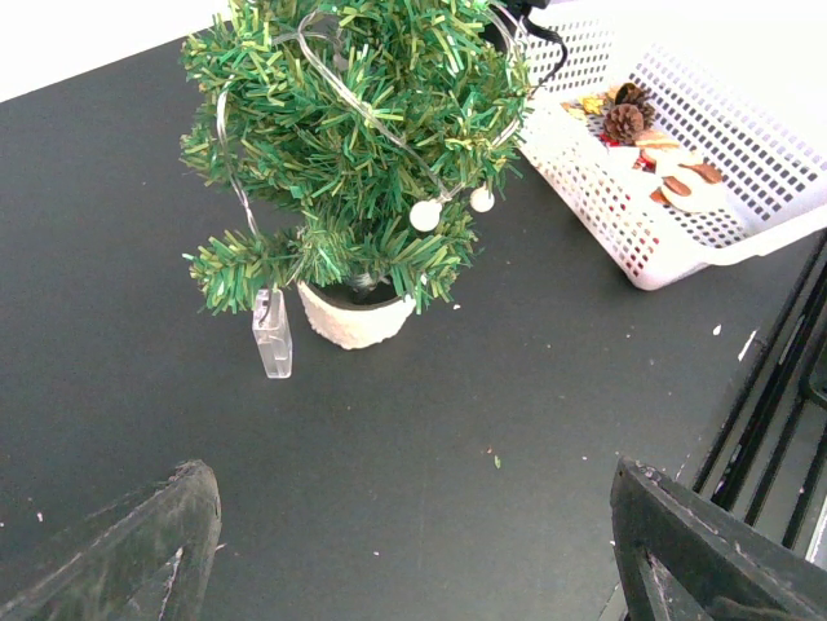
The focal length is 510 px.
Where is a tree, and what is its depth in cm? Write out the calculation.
Position in the image: (305, 154)
Endpoints: (182, 155), (513, 155)
Span in the image = 513 - 182 = 331 px
True span ≈ 17.0 cm
Distance from the camera = focal length * true span / span in the image = 510 * 17.0 / 331 = 26.2 cm
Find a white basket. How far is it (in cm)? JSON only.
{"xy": [773, 171], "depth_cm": 50.9}
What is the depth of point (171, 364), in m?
0.39
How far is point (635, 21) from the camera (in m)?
0.57
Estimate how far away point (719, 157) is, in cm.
55.2
